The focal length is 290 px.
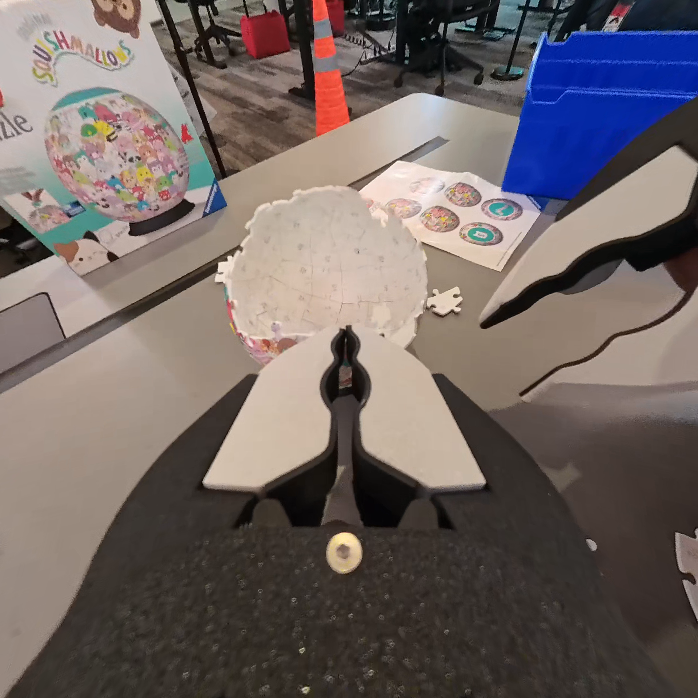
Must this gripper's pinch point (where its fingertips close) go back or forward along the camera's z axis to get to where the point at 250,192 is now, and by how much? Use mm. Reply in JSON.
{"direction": "forward", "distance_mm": 268}

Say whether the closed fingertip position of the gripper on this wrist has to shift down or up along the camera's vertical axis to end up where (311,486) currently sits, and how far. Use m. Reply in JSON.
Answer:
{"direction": "down", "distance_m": 0.042}

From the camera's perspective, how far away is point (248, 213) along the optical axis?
0.382 meters

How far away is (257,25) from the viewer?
303.1cm

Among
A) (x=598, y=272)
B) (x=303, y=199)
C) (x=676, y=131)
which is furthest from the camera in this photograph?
(x=303, y=199)

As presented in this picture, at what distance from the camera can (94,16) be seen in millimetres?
234

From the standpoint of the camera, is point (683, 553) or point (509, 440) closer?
point (509, 440)

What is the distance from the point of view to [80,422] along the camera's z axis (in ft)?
0.764

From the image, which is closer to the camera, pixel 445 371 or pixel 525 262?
pixel 525 262

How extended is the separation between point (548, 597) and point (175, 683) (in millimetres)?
53

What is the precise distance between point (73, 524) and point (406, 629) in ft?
0.833

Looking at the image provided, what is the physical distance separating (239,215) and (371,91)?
2858mm

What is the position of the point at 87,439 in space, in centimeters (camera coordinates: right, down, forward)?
(-20.1, 7.0, 22.5)

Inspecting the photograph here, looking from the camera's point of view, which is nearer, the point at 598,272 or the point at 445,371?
the point at 598,272

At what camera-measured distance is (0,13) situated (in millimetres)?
207

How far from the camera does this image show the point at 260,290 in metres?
0.185

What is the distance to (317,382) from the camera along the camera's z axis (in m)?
0.092

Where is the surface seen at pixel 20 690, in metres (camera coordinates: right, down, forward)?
(-0.044, 0.046, 0.039)

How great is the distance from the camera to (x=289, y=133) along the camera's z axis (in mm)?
2081

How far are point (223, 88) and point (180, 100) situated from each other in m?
3.404

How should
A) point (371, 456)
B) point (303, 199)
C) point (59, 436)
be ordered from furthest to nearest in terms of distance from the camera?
point (59, 436)
point (303, 199)
point (371, 456)

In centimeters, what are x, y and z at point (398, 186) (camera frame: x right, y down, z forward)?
(6.6, -21.8, 39.2)

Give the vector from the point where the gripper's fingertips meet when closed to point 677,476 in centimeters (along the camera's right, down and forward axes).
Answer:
(20.7, 9.0, 4.0)

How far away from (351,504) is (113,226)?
0.378 metres

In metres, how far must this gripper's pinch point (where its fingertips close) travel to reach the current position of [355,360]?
0.043

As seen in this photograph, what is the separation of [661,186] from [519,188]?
297mm

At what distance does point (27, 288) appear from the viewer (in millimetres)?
329
